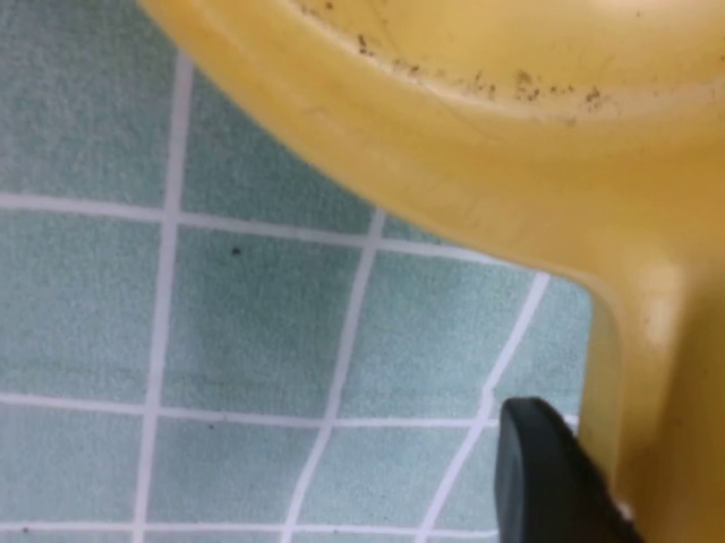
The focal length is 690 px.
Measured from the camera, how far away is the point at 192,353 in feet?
0.58

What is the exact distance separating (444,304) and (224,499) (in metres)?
0.10

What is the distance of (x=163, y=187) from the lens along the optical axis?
14.6 centimetres

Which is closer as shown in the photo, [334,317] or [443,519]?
[334,317]

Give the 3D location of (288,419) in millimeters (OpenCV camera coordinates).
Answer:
(-21, 39, 201)

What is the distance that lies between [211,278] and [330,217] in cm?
3.2

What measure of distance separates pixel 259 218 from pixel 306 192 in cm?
1.2

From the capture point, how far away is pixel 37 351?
6.61 inches

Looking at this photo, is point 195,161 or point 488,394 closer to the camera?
point 195,161

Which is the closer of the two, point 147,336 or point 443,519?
point 147,336

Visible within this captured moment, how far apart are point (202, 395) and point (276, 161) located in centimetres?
7.4

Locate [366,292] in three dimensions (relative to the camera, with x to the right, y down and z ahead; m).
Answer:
(0.002, 0.001, 0.176)

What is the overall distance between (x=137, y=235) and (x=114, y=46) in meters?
0.04

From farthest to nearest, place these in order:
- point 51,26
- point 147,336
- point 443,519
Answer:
point 443,519, point 147,336, point 51,26

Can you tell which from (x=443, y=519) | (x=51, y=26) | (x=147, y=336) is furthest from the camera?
(x=443, y=519)

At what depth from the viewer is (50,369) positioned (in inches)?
6.78

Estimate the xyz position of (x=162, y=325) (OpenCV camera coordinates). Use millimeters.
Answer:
(-48, 10, 170)

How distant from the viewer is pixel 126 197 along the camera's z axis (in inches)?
5.75

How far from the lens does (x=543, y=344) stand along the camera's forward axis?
202 mm

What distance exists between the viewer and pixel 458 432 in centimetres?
22.2

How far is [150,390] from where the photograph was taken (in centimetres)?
18.3

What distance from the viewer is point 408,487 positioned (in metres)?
0.23

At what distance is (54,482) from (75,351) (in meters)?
0.05
